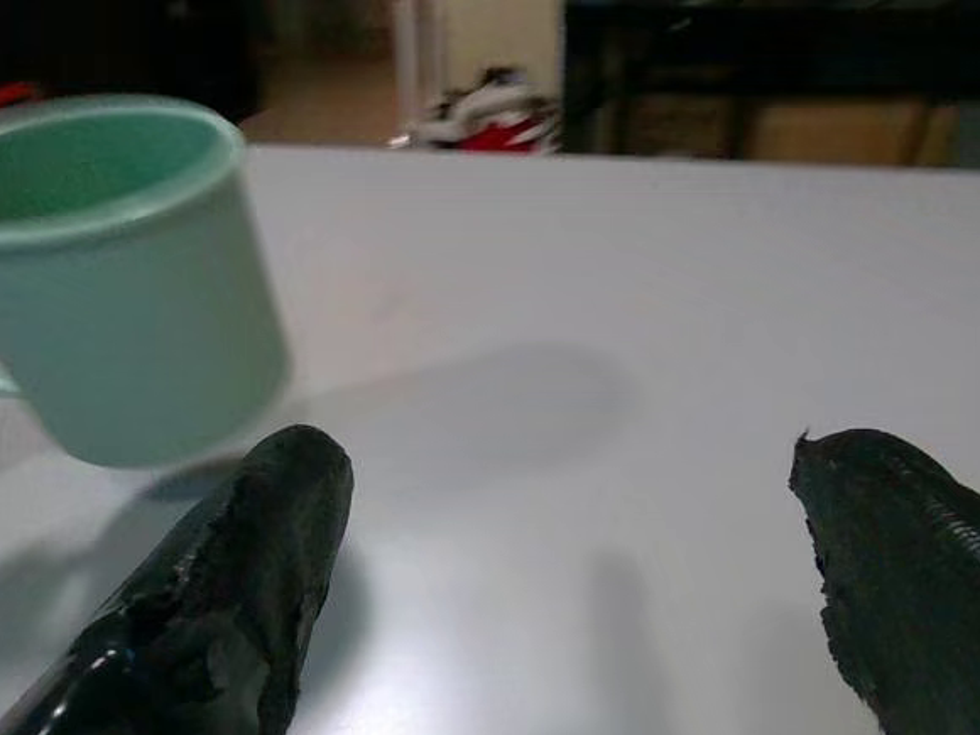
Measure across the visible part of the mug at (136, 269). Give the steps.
Actual size ≈ 11.4 cm
Edges: (136, 97), (136, 467)
Size in the image = 467 - 97 = 370 px
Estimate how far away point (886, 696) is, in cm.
8.0
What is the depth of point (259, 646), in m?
0.069
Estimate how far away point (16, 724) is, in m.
0.059
